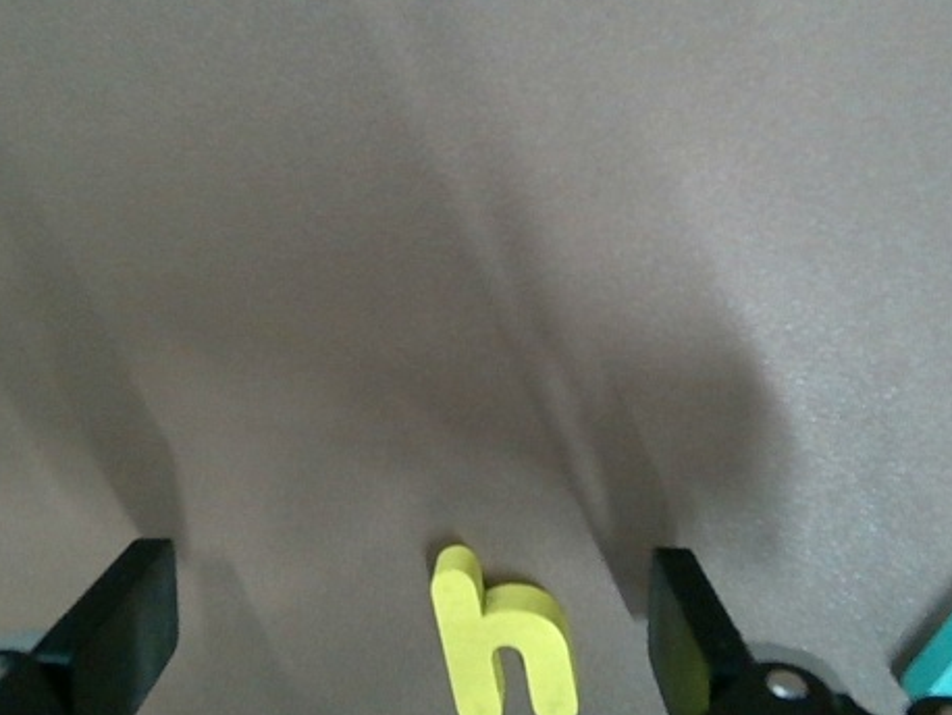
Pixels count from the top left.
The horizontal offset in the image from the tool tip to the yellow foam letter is 0.8 inches right.
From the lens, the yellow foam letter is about 5.7 inches away.
